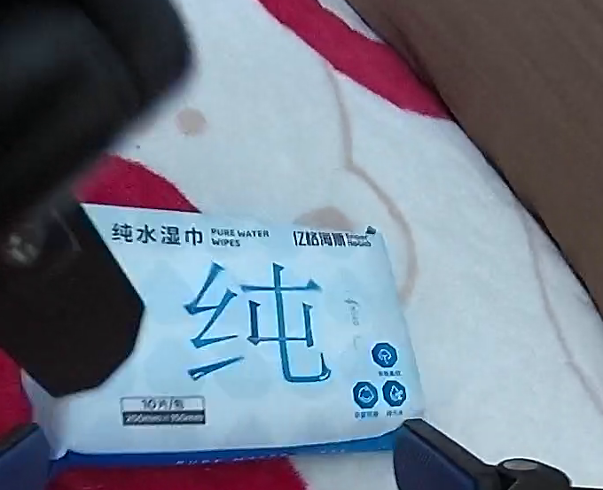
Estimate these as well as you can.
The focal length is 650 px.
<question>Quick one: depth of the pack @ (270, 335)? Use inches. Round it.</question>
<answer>7 in</answer>
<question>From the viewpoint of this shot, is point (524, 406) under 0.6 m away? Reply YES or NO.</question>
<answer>YES</answer>
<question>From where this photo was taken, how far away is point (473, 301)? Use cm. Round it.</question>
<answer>25 cm</answer>
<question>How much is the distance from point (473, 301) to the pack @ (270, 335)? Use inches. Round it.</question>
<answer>4 in</answer>
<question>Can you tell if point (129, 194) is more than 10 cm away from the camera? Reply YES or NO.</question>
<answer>YES</answer>
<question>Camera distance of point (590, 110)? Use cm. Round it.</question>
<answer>26 cm</answer>
